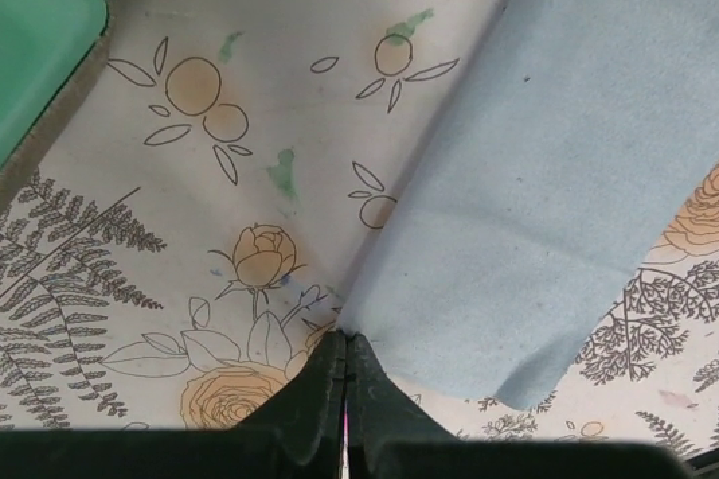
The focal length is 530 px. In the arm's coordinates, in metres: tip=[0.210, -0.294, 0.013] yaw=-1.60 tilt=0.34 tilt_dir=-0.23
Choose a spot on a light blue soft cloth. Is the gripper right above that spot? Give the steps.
Light blue soft cloth: at (625, 63)
Going straight down, the gripper lands at: (344, 340)
Offset right in the picture ≈ 0.061 m
Offset up in the picture ≈ 0.076 m
Picture right, in the arm's axes = (cos(yaw), sin(yaw)) = (cos(-1.60), sin(-1.60)) = (-0.029, -1.000)
Picture up, in the arm's axes = (-sin(yaw), cos(yaw)) = (1.000, -0.029)
Move = offset right × picture right + offset up × picture up = 0.061 × (-0.029, -1.000) + 0.076 × (1.000, -0.029) = (0.074, -0.063) m
Target = tip + move = (0.210, -0.294) + (0.074, -0.063) = (0.284, -0.357) m
Distance to move = √(0.074² + (-0.063)²) = 0.097 m
Lined up (within 0.02 m)? 0.097 ≥ 0.02, so no
